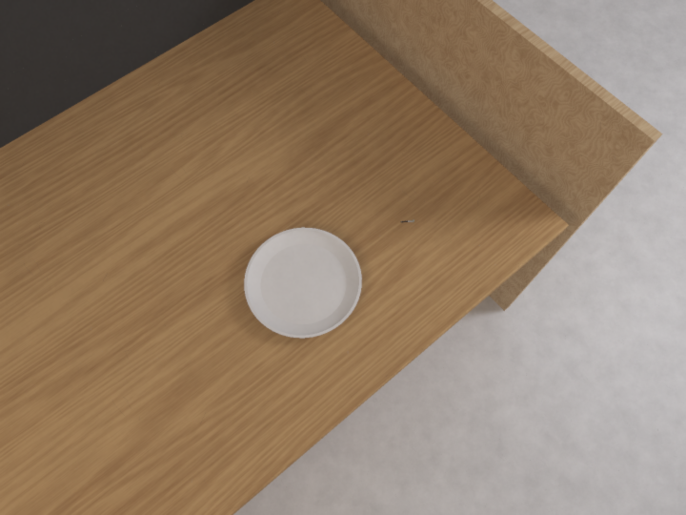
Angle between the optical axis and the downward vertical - 23 deg
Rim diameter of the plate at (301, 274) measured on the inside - 20 cm
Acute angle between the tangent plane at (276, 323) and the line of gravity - 63 deg
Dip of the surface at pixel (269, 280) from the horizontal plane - 0 deg
